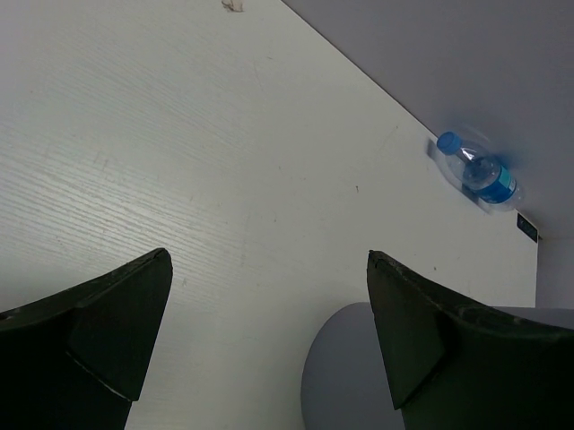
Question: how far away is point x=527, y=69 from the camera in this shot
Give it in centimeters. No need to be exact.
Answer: It's 43 centimeters away.

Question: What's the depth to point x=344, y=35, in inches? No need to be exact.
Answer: 18 inches.

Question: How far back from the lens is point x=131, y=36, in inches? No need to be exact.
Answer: 13 inches or so.

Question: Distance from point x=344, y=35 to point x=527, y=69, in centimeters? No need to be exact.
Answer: 23 centimeters or so.

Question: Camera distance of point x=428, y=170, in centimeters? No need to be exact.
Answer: Close to 57 centimeters.

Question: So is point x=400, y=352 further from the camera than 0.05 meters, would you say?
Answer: Yep

